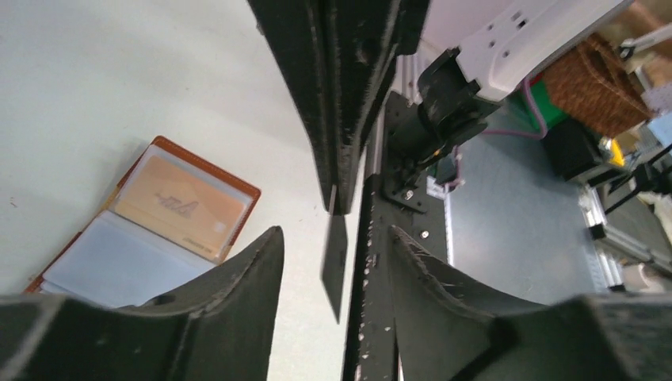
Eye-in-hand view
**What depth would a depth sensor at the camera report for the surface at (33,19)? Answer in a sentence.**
From the viewpoint of this photo, the surface at (33,19) is 31.0 cm away.

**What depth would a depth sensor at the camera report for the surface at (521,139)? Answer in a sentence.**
From the viewpoint of this photo, the surface at (521,139) is 68.9 cm away.

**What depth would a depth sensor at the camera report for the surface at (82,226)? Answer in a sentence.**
From the viewpoint of this photo, the surface at (82,226) is 25.8 cm away.

